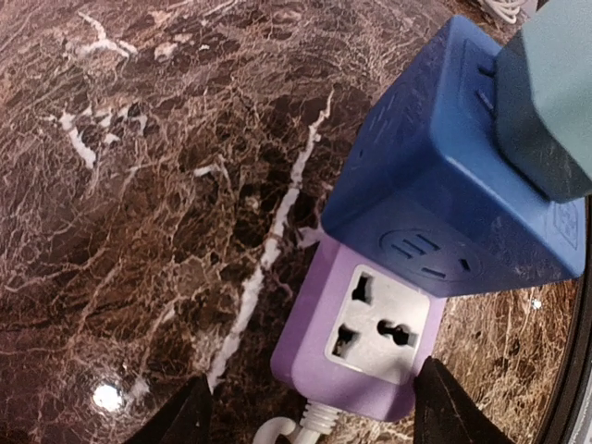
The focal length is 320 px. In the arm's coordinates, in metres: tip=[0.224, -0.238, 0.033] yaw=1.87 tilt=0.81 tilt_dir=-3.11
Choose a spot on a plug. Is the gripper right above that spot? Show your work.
Plug: pixel (356, 341)
Going straight down, the gripper lands at: (295, 391)
Gap right in the image ≈ 0.019 m
Gap up in the image ≈ 0.016 m
Image right, in the arm's axes = (cos(yaw), sin(yaw)) = (cos(1.87), sin(1.87)) = (-0.295, 0.956)
Image up, in the arm's axes = (-sin(yaw), cos(yaw)) = (-0.956, -0.295)
Move = gap right × image right + gap up × image up = 0.019 × (-0.295, 0.956) + 0.016 × (-0.956, -0.295) = (-0.021, 0.013) m
Goal = tip + move = (0.224, -0.238) + (-0.021, 0.013) = (0.203, -0.225) m
Distance to move = √((-0.021)² + 0.013²) = 0.025 m
Lined up (within 0.02 m)? 0.025 ≥ 0.02, so no
